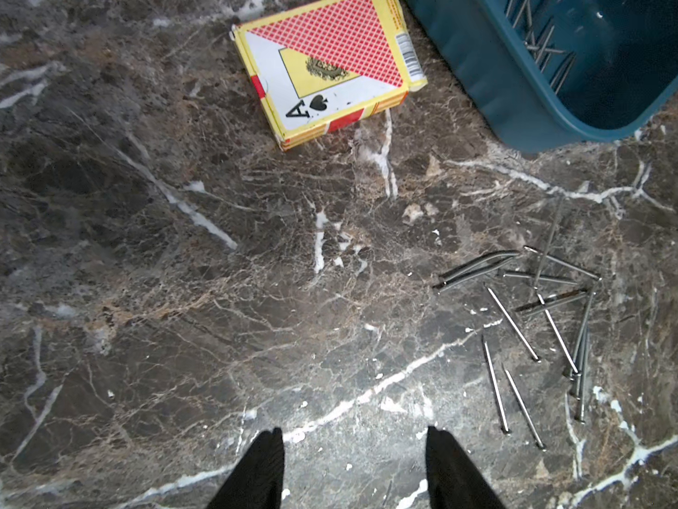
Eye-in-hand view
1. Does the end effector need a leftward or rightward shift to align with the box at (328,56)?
left
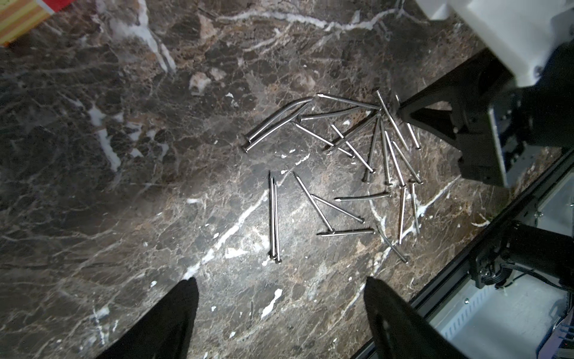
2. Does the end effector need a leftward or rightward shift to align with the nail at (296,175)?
right
